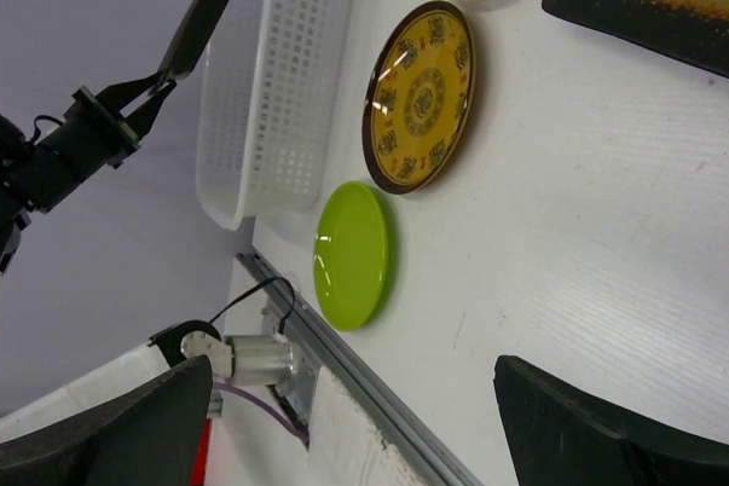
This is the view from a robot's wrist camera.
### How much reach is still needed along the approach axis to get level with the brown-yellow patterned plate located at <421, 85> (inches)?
12.4 in

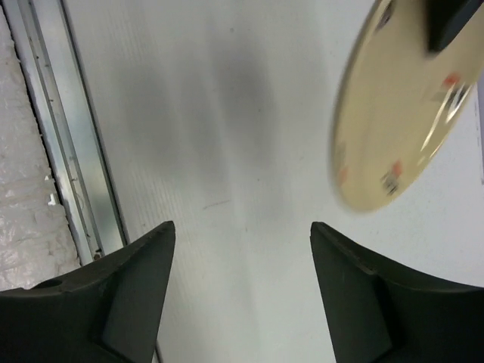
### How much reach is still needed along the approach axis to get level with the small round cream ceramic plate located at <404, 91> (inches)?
3.6 in

